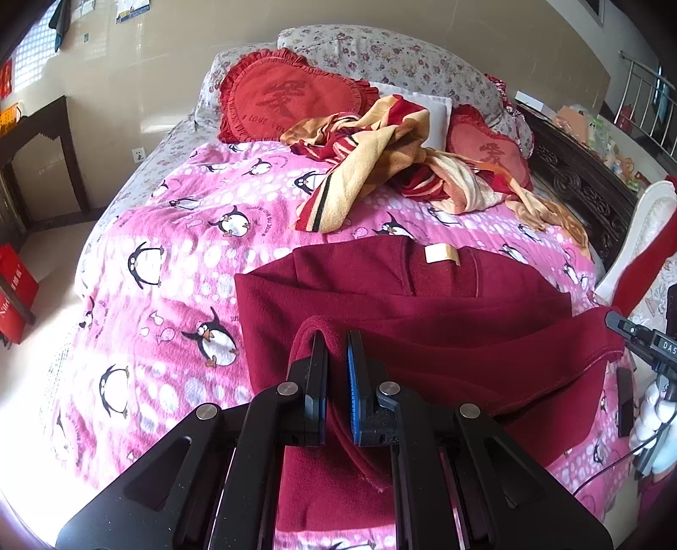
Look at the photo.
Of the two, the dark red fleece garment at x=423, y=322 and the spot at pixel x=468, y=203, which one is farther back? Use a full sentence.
Depth comparison of the dark red fleece garment at x=423, y=322 and the spot at pixel x=468, y=203: the farther is the spot at pixel x=468, y=203.
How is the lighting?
The room is brightly lit, with the floor at the lower left overexposed.
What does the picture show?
Black gripper arms are positioned over a dark red garment lying on a bed with a pink penguin-print blanket.
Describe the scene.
A dark red garment is spread on a bed with a pink penguin-print blanket, and black gripper arms reach in from the bottom. Red cushions, pale pillows and a crumpled striped cloth lie toward the head of the bed. A tiled wall stands behind, and a gloved hand holds a black device at the right.
